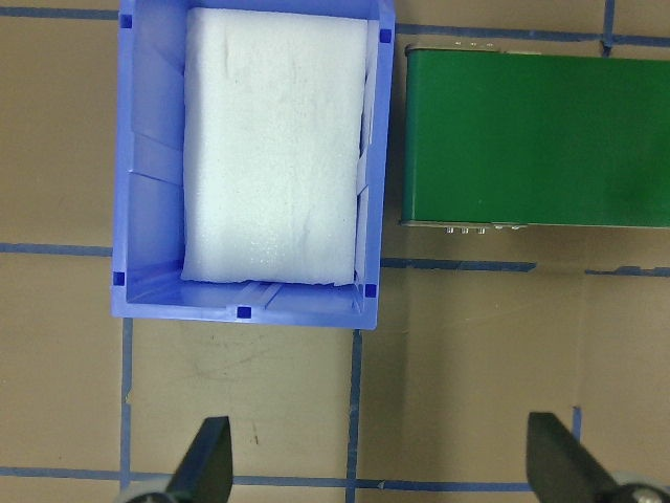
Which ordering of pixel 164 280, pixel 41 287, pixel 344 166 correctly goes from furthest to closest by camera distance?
1. pixel 41 287
2. pixel 344 166
3. pixel 164 280

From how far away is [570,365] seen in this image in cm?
53.3

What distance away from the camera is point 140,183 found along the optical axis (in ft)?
1.308

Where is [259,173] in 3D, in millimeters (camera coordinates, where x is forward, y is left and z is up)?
(478, 83, 78)

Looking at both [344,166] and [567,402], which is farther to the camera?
[567,402]

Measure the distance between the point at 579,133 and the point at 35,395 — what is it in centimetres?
61.8

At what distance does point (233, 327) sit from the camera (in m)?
0.519

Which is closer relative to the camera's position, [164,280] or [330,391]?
[164,280]

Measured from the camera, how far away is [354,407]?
1.746ft

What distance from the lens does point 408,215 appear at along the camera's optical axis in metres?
0.449

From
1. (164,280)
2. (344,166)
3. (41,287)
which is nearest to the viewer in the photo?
(164,280)

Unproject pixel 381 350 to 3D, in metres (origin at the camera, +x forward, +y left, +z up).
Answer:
(0.526, -0.041, -0.105)

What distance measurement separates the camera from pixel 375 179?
1.254 ft

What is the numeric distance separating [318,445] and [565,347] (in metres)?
0.291

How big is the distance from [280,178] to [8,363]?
13.98 inches

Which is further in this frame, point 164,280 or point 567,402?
point 567,402

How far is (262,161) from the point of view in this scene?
47.8 cm

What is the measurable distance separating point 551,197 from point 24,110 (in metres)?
0.537

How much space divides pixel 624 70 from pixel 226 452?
0.484 meters

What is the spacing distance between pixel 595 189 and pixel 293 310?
30.1 centimetres

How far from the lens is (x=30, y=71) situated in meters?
0.500

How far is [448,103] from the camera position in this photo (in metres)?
0.448

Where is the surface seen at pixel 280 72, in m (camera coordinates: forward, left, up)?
(0.473, 0.062, 0.175)
